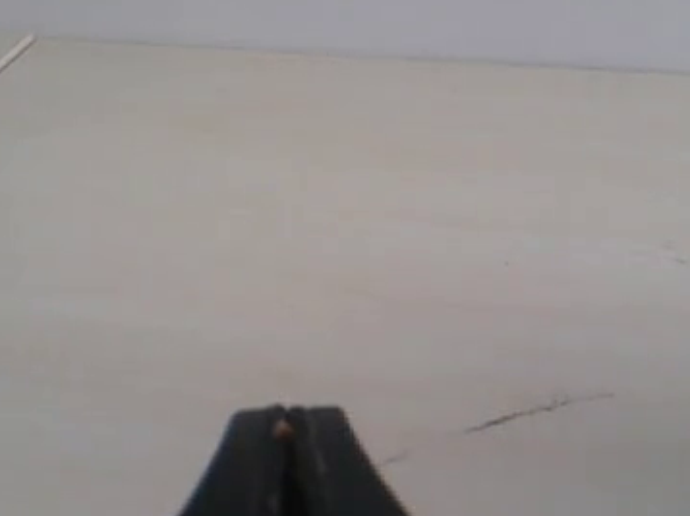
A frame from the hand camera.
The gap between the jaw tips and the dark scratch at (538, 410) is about 295 millimetres.
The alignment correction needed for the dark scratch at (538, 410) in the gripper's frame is 107 millimetres to the right and 136 millimetres down.
